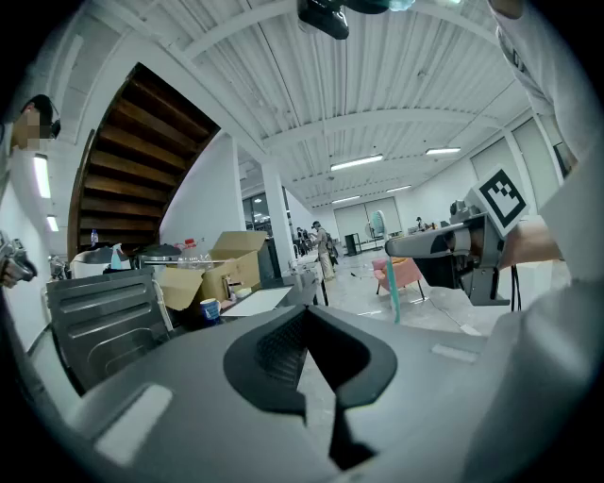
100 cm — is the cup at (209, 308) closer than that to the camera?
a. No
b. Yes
b
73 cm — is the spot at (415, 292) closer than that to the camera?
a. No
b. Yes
a
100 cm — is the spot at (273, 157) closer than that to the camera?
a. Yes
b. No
b
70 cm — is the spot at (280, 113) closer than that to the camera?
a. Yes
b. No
b
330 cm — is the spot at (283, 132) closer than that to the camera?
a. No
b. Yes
b
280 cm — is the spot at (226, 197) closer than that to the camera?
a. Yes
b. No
a
